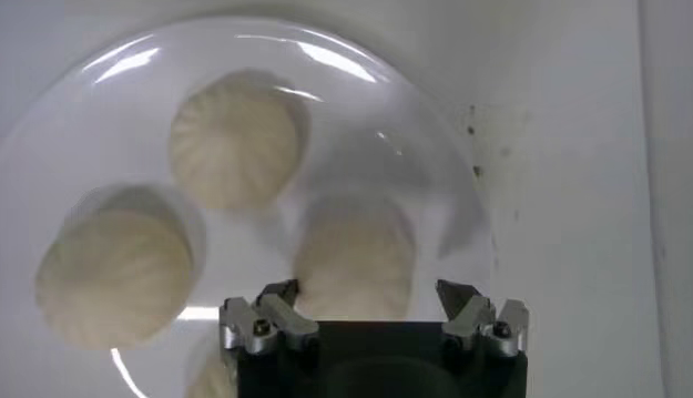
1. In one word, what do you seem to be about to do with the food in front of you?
Grasping
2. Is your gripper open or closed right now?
Your gripper is open.
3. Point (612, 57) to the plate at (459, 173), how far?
About 16.0cm apart.
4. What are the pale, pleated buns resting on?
On a white plate.
